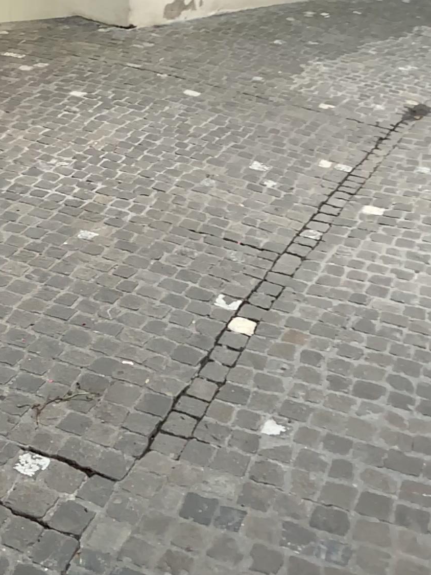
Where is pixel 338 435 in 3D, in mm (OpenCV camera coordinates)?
(378, 456, 2582)

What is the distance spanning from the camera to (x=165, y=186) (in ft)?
14.0

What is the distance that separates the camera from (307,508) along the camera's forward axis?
2.27 metres

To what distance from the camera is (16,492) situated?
2.17 metres

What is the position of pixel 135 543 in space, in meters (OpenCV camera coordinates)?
(-0.20, 0.64, 2.09)

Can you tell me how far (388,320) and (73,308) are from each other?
1.24 metres

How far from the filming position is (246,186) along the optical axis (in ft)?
14.5

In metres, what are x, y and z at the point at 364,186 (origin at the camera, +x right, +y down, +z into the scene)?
(0.84, -0.57, 4.59)

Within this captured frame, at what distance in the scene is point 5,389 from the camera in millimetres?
2570

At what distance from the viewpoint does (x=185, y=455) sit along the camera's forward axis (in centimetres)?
243

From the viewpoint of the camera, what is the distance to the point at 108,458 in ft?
7.78

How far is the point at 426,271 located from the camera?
147 inches

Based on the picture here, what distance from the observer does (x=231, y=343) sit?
303 centimetres
